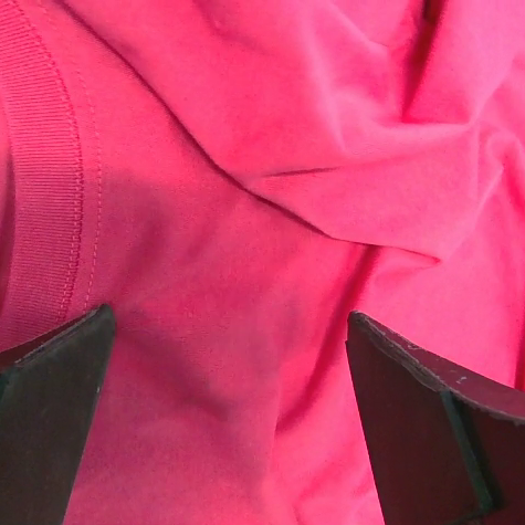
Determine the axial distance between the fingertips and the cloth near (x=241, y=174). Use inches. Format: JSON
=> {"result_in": 1.3}
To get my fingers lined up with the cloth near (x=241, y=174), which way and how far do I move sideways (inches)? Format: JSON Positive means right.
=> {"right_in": 0.2}
